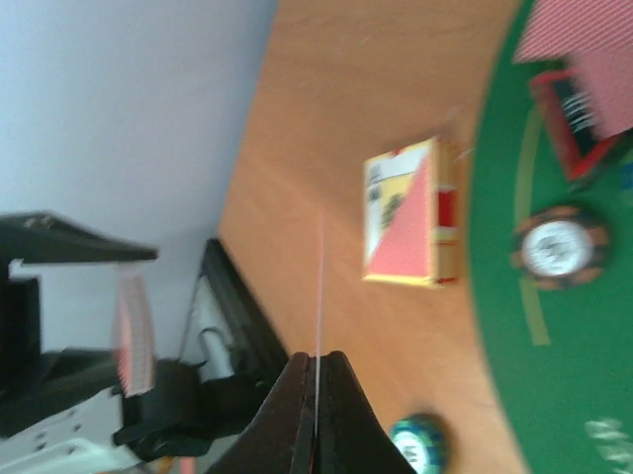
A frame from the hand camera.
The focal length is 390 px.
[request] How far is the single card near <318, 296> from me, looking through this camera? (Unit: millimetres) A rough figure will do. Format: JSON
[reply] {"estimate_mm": 368}
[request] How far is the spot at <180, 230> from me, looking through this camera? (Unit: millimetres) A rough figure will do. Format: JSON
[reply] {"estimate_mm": 631}
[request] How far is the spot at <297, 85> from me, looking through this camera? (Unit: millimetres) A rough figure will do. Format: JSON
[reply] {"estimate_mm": 426}
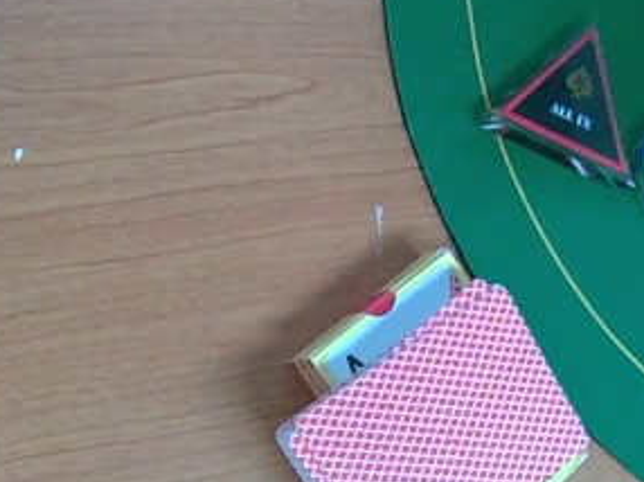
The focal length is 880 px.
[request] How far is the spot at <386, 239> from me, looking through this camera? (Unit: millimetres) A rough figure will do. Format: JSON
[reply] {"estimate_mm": 325}
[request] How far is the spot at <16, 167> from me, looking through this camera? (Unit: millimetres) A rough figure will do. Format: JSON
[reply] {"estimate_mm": 280}
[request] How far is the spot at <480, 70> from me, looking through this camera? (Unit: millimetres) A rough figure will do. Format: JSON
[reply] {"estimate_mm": 351}
